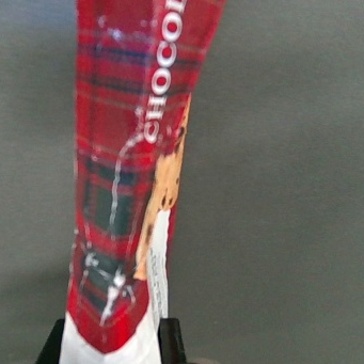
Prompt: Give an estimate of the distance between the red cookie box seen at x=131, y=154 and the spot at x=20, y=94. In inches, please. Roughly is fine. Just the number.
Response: 4

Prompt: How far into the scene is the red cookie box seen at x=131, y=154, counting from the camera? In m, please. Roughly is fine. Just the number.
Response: 0.08

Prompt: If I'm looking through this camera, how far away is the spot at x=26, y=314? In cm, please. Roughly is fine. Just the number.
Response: 19

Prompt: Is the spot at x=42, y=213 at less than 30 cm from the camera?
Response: yes

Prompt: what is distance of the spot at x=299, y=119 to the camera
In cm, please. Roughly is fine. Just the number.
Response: 19

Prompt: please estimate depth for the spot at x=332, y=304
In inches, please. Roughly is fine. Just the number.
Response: 9

